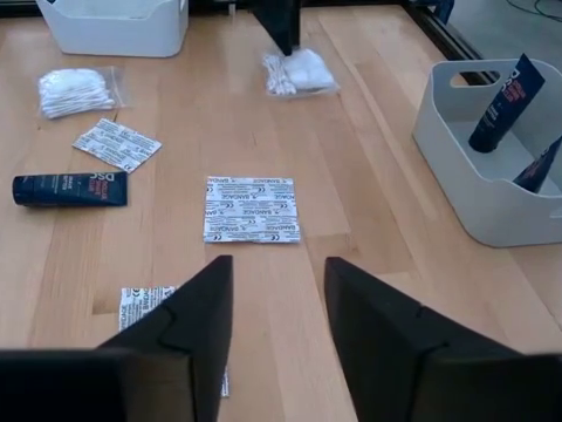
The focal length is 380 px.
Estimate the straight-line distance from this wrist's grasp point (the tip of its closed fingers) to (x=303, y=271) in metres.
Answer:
0.232

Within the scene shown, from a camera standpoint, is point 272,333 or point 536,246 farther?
point 536,246

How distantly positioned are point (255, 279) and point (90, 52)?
1.428 ft

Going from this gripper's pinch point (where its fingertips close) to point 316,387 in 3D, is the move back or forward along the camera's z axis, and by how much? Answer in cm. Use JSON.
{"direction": "forward", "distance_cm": 16.8}

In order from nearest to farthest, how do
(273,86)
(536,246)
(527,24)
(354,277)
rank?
(354,277) < (536,246) < (273,86) < (527,24)

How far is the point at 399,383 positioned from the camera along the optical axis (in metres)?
0.069

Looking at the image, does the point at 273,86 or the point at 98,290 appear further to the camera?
the point at 273,86

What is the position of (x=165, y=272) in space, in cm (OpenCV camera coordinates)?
(-10.0, 5.3, 32.4)

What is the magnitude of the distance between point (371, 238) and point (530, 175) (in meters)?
0.136

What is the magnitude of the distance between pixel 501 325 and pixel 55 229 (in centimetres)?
39.8

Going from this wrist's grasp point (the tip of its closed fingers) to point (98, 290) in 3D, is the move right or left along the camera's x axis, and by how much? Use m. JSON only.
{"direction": "left", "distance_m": 0.153}

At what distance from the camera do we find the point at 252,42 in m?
0.585

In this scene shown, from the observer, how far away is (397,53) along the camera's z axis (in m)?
0.596

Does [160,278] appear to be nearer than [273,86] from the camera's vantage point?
Yes

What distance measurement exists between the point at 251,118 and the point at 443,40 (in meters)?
0.354

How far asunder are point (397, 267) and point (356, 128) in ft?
0.636

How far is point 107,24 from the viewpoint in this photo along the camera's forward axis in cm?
49.6

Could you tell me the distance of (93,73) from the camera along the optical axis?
47.3 cm

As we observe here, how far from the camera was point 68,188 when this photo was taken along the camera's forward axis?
349 mm

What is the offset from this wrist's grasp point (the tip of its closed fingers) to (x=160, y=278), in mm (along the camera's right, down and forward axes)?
(-104, 40, 210)

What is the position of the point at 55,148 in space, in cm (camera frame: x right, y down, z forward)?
(-25.4, -7.1, 40.7)

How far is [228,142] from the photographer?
436 mm

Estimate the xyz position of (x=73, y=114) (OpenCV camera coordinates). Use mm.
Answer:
(-256, -119, 447)

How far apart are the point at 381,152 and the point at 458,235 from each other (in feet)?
0.408

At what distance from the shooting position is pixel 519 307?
33.6 cm

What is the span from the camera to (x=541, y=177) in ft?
1.060

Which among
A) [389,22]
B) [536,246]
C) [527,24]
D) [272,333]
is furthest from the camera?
[527,24]
